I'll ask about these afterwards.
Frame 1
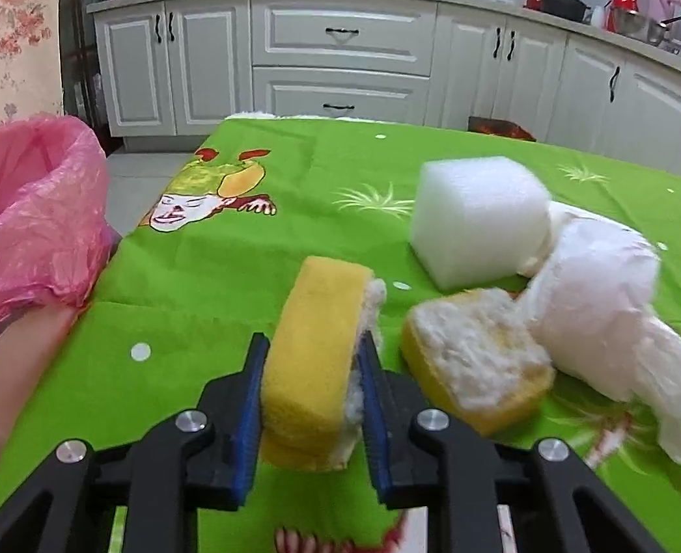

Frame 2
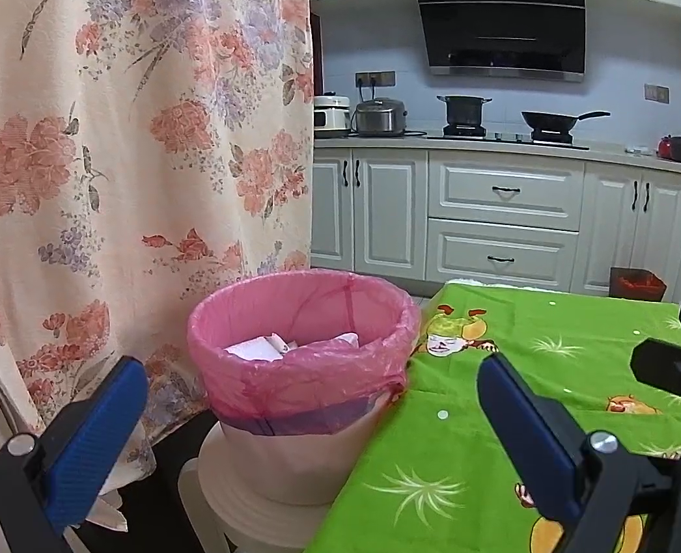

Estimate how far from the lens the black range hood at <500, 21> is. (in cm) Around 164.6 cm.
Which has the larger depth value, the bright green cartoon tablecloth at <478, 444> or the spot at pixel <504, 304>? The spot at pixel <504, 304>.
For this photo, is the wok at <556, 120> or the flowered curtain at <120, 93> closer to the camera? The flowered curtain.
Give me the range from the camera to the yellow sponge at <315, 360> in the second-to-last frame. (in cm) Around 10.7 cm.
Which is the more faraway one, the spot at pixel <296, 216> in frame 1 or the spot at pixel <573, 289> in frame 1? The spot at pixel <296, 216> in frame 1.
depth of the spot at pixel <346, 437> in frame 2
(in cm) Around 34.4 cm.
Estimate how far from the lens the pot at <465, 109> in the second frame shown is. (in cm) Around 182.5 cm.
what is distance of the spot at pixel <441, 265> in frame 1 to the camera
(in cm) Around 22.1 cm.
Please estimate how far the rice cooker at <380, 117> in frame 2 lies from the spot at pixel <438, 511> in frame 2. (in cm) Around 201.4 cm.
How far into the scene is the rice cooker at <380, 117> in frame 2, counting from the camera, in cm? Around 199.7 cm.
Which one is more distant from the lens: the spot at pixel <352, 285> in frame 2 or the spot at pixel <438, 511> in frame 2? The spot at pixel <352, 285> in frame 2.
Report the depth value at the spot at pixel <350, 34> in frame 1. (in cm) Around 137.1 cm.
